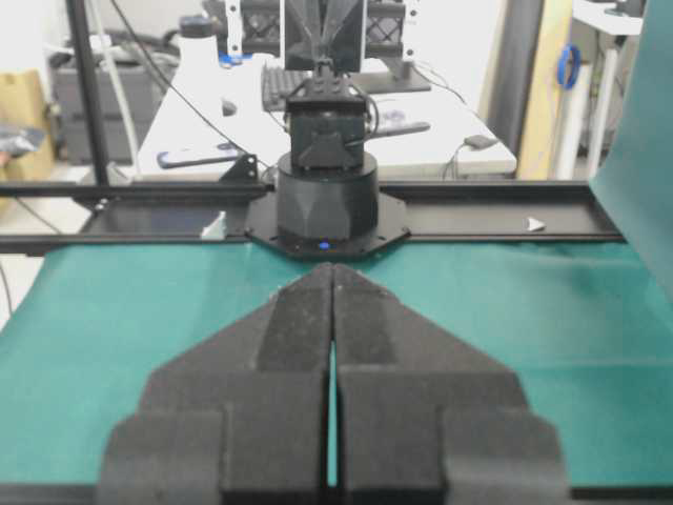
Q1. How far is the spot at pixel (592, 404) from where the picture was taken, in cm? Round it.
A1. Looks like 57 cm.

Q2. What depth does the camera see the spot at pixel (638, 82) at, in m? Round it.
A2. 0.72 m, roughly.

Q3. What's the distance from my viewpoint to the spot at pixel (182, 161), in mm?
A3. Depth: 1071 mm.

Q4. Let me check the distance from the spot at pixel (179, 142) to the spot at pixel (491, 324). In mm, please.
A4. Approximately 680 mm.

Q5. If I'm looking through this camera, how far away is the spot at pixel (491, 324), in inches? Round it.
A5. Depth: 27 in.

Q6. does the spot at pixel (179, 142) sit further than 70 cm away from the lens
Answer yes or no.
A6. yes

